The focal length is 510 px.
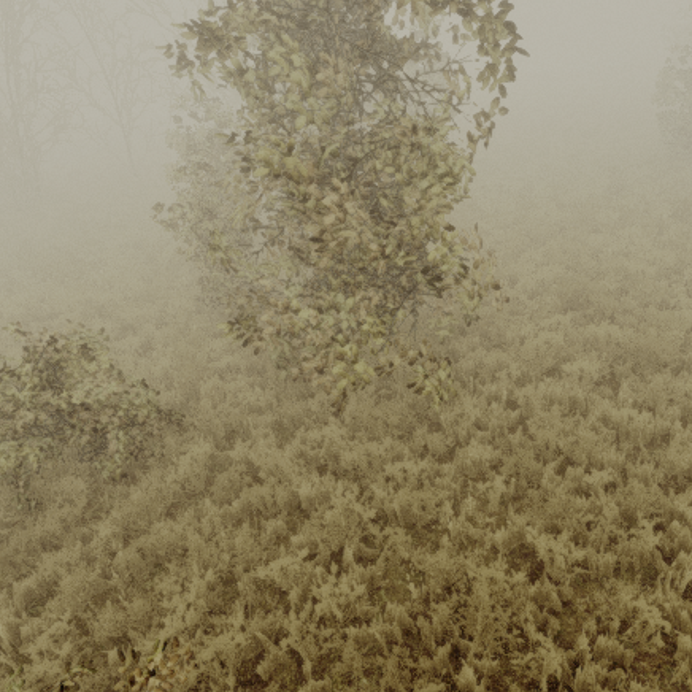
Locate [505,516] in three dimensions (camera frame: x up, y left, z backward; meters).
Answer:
(-1.96, -1.89, -6.03)

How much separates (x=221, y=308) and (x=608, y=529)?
9.10 m

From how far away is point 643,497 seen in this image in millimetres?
5557

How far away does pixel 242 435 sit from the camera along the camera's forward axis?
794 cm

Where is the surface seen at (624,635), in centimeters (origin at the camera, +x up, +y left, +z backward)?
(-262, -258, -474)

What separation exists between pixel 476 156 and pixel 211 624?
20.4 metres

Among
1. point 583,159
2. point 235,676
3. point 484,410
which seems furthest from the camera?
point 583,159

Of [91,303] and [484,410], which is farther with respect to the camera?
[91,303]

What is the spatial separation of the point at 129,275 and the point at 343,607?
1128cm

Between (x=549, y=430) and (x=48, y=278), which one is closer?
(x=549, y=430)

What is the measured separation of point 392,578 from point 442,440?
2.12m

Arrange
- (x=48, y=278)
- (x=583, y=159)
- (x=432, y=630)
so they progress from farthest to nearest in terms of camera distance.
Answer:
(x=583, y=159) → (x=48, y=278) → (x=432, y=630)

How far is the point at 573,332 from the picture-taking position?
8.32 meters

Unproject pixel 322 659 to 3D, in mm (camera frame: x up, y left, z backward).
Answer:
(-2846, 161, -5157)

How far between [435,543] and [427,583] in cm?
55

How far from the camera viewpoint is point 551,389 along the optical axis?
7218 millimetres

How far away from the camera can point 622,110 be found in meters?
27.0

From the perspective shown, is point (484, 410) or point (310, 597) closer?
point (310, 597)

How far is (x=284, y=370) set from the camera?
8.23 meters

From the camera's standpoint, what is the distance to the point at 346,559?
570cm

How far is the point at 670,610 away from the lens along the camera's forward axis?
455cm

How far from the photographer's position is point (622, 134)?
22.4 metres

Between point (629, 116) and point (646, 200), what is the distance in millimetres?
16534
